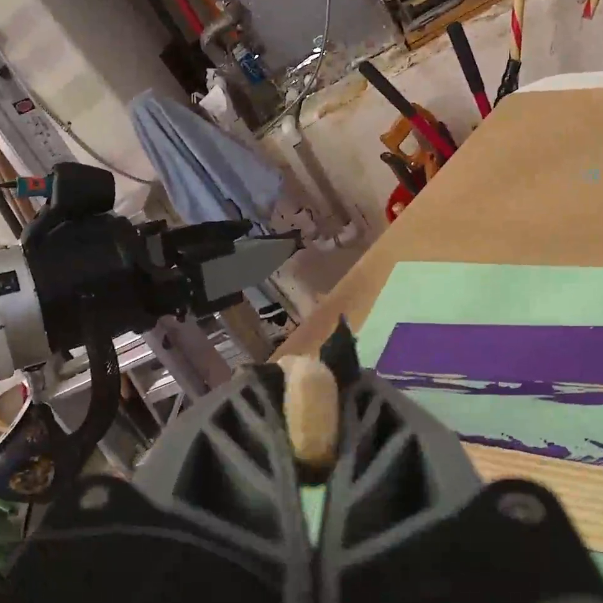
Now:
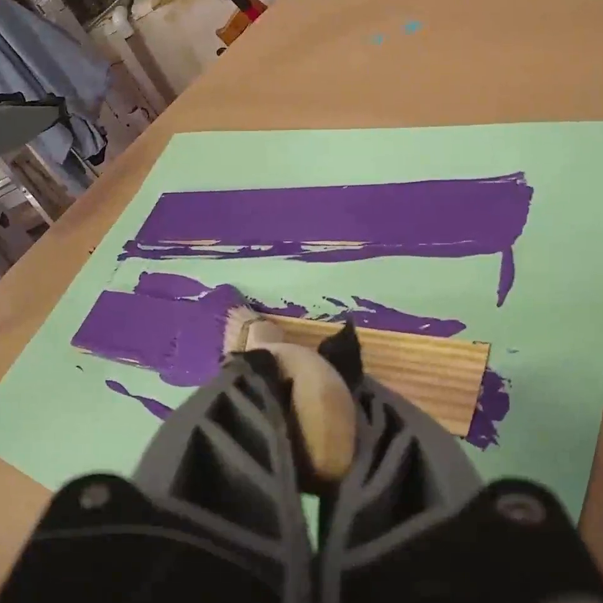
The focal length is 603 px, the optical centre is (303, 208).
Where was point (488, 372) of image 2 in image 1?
out of view
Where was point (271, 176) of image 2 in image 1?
[508, 311]
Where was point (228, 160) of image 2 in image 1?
[458, 291]
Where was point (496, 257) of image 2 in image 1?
out of view
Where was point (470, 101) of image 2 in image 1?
out of view
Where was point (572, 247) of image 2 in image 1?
out of view
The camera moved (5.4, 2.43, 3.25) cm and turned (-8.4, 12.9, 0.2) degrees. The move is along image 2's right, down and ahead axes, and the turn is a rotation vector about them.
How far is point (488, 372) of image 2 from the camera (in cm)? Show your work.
Same point in image 1: out of view, so can't triangulate
Estimated depth: about 20.0 cm
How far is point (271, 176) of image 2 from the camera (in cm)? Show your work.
Same point in image 1: (508, 311)
Lens distortion: small
With the camera's turn undone = (508, 311) rotated by (8.4, -12.9, -0.2) degrees = (363, 218)
Disparity in x = 363 - 271 = 92 px
Pixels from centre = 363 - 303 = 60 px
Depth = (focal length * move right - pixels from centre * move ahead) / disparity = (603 * 5.4 - 60 * 3.25) / 92 = (3256.2 - 195) / 92 = 3061.2 / 92 = 33.3 cm
